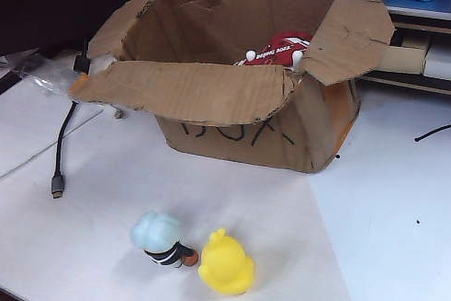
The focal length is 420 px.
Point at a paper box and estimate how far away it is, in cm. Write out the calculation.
Pixel: (177, 41)
Edges: (126, 3), (358, 105)
Apparent size = √((358 − 126)² + (105 − 3)²) = 253 px
Physical size ≈ 26.5 cm
Depth = focal length × physical size / apparent size = 420 × 26.5 / 253 = 44.0 cm
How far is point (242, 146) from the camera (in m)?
0.442
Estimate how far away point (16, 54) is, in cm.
66.1
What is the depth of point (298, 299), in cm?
34.6
